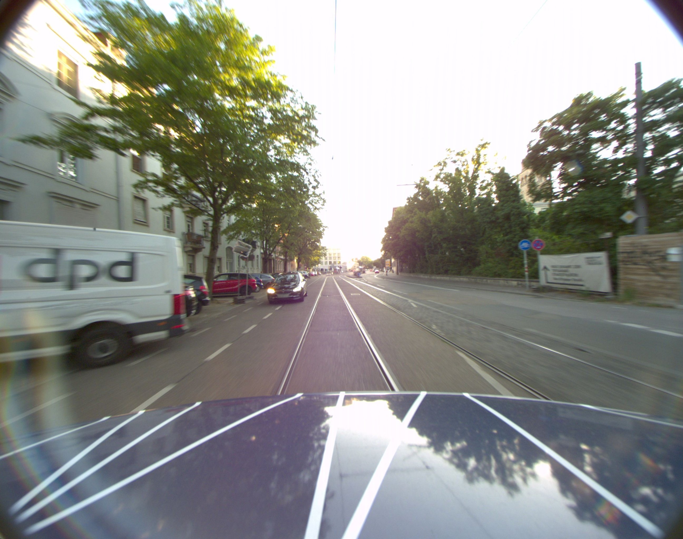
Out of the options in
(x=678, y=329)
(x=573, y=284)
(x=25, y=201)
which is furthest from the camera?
(x=573, y=284)

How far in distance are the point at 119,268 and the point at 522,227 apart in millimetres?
21107

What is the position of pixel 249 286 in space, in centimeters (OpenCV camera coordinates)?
(-617, 96, 1583)

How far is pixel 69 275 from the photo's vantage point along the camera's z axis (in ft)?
13.4

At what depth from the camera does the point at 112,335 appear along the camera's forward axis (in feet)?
15.1

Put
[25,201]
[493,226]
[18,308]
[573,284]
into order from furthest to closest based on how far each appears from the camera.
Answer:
[493,226]
[573,284]
[25,201]
[18,308]

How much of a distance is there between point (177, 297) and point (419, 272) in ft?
127

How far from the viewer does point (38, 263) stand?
3.94 meters

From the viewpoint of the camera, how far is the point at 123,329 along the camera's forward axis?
14.7 feet

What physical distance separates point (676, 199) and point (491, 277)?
10.4 m

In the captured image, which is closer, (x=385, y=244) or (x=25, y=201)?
(x=25, y=201)

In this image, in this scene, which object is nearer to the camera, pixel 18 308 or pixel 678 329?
pixel 18 308

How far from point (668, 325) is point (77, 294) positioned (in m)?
13.3

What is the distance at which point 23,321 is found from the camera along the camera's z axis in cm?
378

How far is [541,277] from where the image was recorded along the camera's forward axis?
13.3 metres

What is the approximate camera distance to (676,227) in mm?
10202

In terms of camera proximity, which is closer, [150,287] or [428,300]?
[150,287]

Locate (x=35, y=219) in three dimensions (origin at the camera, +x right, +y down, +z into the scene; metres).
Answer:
(-11.90, -2.03, 9.28)

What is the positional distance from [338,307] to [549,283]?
11519 mm

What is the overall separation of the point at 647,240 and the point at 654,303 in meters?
2.28

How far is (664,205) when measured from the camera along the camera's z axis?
415 inches

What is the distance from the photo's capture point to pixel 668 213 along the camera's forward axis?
404 inches

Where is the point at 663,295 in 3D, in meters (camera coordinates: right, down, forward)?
(11.06, 0.82, 8.28)
